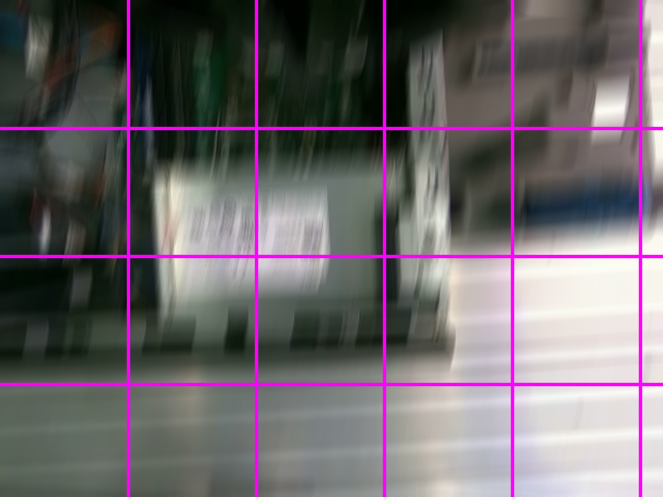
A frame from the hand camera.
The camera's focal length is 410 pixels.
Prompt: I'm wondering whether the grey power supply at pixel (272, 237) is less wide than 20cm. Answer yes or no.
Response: yes

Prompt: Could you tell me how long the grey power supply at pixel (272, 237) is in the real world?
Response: 11.7cm

